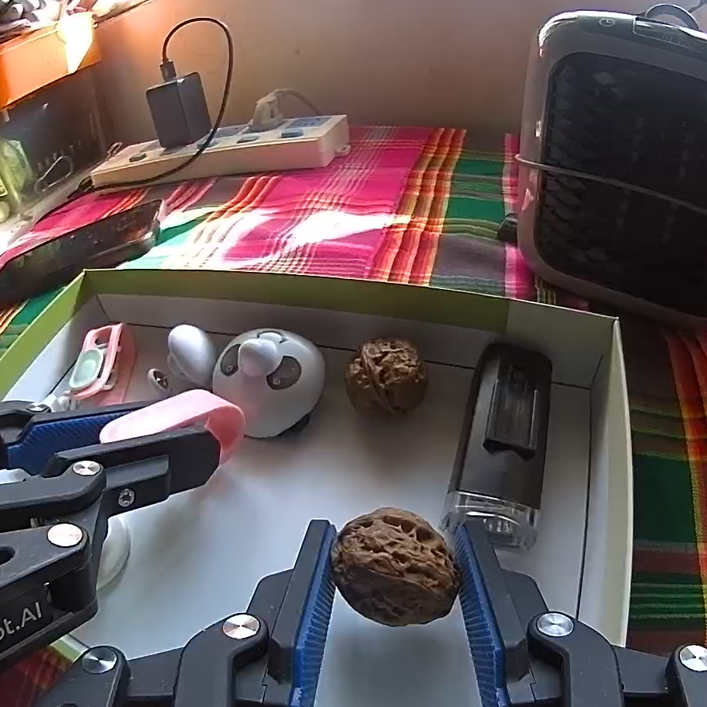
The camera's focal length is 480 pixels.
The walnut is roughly 2.7 centimetres across.
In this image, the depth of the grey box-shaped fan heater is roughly 14.4 centimetres.
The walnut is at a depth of 15.1 centimetres.
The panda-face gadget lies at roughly 15.9 centimetres from the camera.
